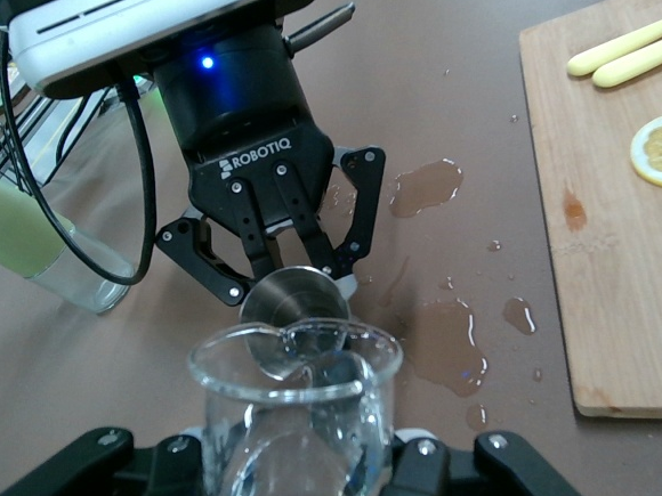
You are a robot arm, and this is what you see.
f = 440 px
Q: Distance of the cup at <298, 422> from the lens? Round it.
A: Its depth is about 10 centimetres.
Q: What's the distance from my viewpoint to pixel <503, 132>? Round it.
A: The camera is 35 centimetres from pixel <503, 132>.
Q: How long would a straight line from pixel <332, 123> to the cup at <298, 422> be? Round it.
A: Estimated: 43 centimetres.
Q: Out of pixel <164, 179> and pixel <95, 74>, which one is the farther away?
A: Pixel <164, 179>, it's more distant.
